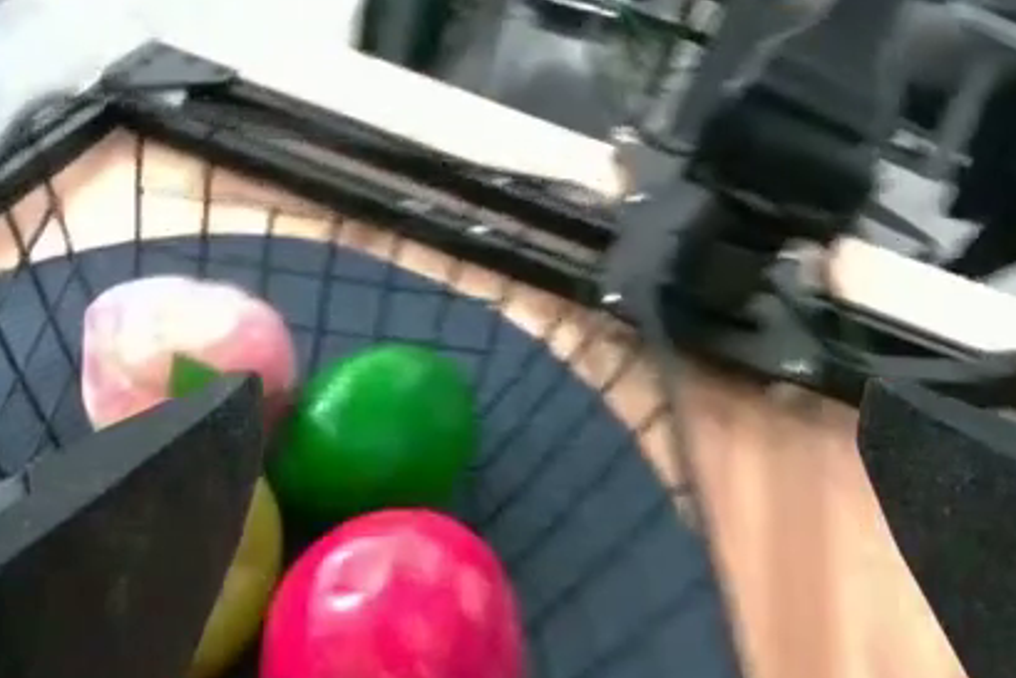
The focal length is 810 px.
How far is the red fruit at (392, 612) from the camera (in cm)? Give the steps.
Actual size ≈ 7.5 cm
Edge pixels: (269, 612), (515, 612)
Size in pixels = 515 − 269 = 246 px
Distance from the camera = focal length × actual size / size in pixels = 810 × 7.5 / 246 = 24.7 cm
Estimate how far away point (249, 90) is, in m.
0.507
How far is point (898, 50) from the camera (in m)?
0.381
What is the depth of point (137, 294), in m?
0.293
